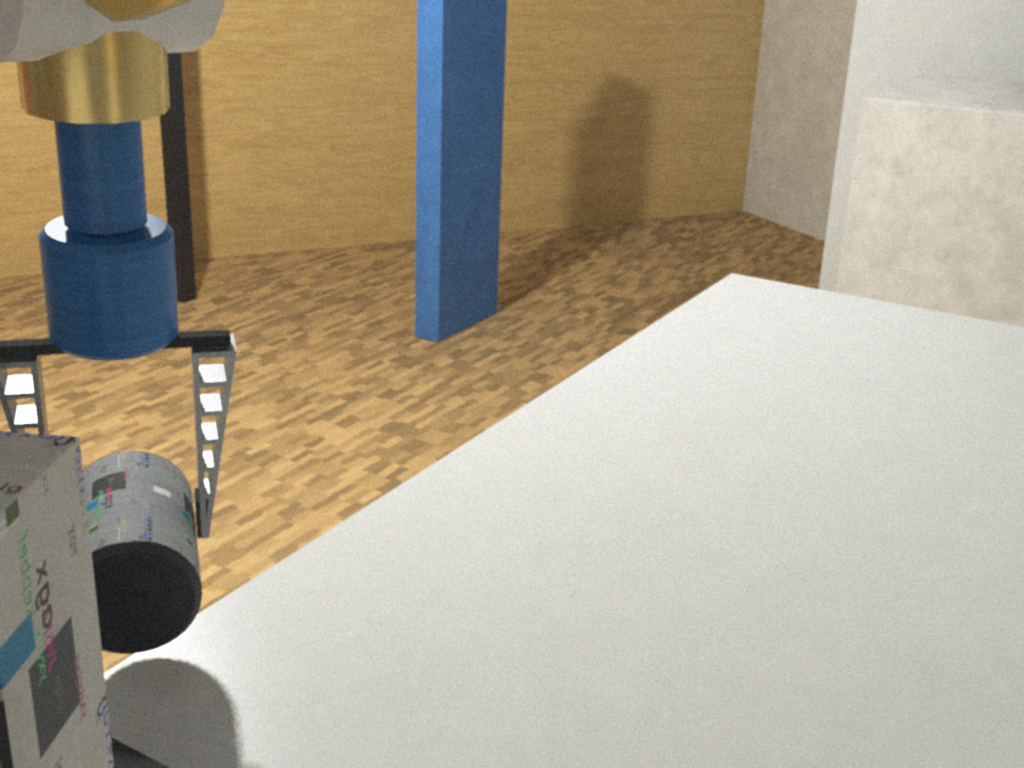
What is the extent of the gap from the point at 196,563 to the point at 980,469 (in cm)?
67.0

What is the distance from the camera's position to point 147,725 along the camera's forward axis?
0.670 m

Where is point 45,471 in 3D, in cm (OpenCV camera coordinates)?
(-11.9, 2.2, 30.9)

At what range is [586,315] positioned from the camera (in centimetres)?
338.3

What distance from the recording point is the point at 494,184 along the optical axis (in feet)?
10.495

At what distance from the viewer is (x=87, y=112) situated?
1.848 feet

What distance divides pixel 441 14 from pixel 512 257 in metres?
1.187

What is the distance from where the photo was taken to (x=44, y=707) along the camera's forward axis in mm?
317

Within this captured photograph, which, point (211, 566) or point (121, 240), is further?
point (211, 566)

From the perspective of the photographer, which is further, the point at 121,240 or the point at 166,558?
the point at 166,558

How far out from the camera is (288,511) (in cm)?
224.4

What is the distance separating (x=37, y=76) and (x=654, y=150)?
3.944 m

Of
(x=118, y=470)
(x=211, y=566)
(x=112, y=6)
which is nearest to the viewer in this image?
(x=112, y=6)

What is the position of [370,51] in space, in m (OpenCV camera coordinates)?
(-0.442, -1.038, 3.776)

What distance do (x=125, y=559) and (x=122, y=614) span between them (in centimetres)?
3.5

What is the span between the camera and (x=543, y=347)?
3.126 m

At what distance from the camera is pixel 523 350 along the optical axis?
122.02 inches
